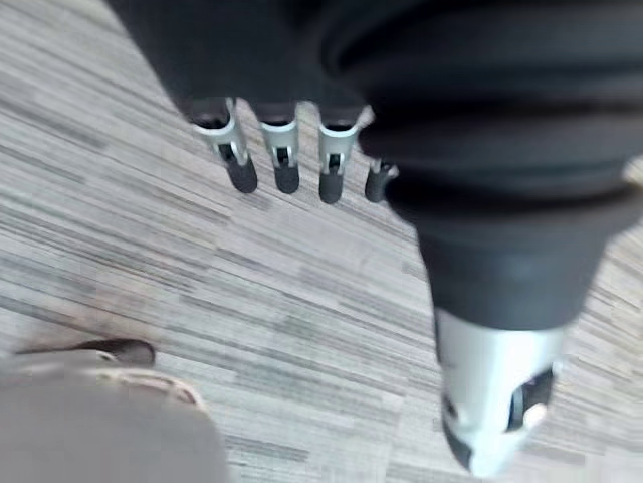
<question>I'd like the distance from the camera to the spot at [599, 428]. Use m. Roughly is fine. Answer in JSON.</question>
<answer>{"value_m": 0.93}</answer>
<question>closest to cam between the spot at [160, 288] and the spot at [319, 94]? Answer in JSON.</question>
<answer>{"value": "spot at [319, 94]"}</answer>
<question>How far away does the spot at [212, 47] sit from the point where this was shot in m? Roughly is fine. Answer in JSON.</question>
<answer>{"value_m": 0.07}</answer>
